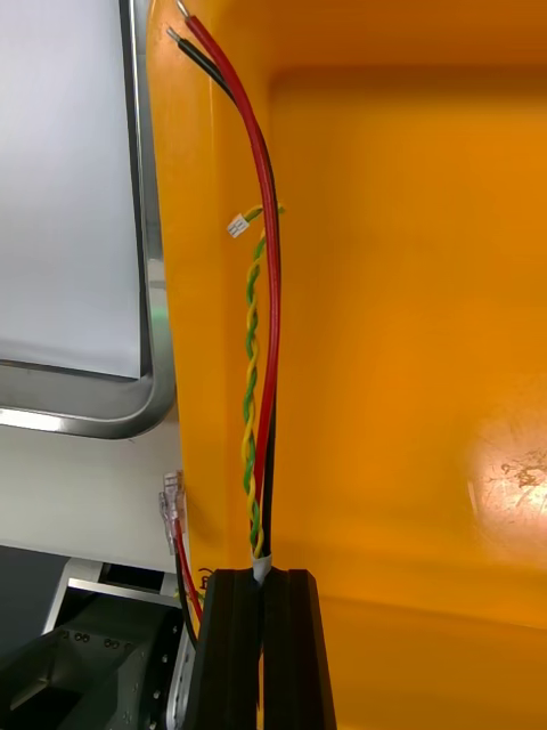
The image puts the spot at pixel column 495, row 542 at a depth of 231 millimeters.
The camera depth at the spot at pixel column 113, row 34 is 159 millimeters.
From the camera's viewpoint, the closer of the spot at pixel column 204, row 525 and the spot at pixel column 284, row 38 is the spot at pixel column 284, row 38.
